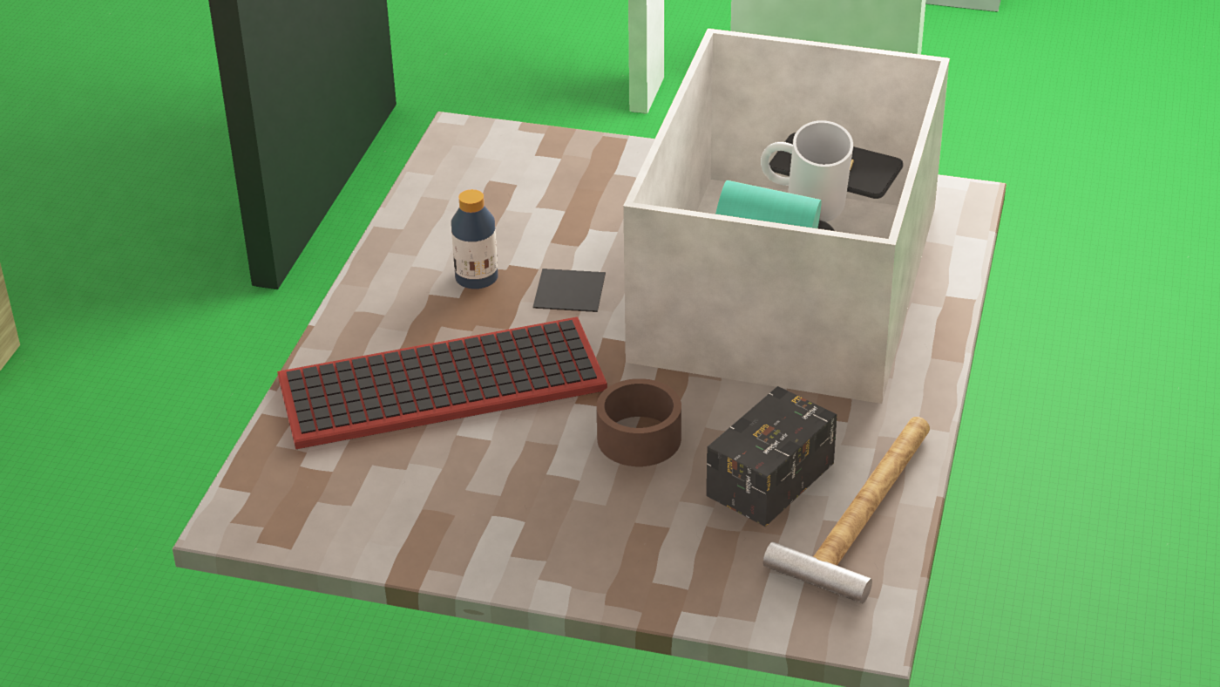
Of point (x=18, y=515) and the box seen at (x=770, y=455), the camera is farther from point (x=18, y=515).
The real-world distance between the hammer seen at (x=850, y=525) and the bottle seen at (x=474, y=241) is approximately 61 centimeters.
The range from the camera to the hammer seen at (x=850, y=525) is 216 centimeters.
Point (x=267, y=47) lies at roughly 342 centimeters from the camera.
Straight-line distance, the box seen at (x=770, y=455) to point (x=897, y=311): 28 centimeters.
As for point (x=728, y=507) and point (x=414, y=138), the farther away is point (x=414, y=138).
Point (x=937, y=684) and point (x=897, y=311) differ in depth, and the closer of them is point (x=897, y=311).
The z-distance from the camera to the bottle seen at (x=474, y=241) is 249 centimeters.
